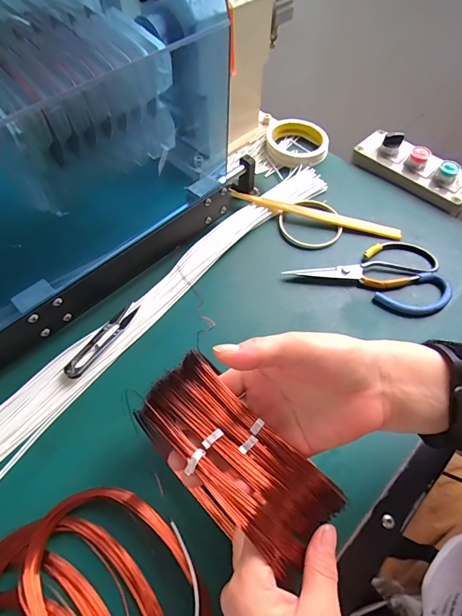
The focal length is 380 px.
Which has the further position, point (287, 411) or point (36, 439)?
point (36, 439)

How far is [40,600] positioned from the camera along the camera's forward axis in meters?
0.28

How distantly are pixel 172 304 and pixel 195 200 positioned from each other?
12.9 cm

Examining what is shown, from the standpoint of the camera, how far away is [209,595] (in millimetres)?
292

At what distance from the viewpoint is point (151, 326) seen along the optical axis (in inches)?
16.71

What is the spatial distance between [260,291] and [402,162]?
12.76 inches

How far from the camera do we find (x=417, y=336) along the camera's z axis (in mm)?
438

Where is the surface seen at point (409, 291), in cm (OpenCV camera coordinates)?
(21.8, -2.0, 46.4)

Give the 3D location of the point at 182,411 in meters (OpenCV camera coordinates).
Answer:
(-0.033, 0.071, 0.261)

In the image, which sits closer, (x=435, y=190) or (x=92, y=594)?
(x=92, y=594)

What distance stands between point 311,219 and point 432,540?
1.448 feet

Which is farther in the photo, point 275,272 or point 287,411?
point 275,272

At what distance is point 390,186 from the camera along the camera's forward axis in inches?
22.42

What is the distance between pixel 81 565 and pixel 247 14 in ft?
1.93

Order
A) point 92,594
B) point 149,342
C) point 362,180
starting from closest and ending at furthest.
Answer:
point 92,594 → point 149,342 → point 362,180

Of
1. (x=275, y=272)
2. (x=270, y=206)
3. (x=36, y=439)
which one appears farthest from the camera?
(x=270, y=206)

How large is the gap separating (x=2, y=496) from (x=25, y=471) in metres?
0.03

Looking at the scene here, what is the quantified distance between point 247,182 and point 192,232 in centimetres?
11.9

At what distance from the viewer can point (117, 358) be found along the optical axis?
15.88 inches

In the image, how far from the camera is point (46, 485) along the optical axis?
0.35 meters

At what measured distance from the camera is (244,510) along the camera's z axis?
0.22 metres

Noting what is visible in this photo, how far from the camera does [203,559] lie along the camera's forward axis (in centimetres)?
31.0

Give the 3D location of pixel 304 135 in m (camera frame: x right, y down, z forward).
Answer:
(0.120, -0.281, 0.622)
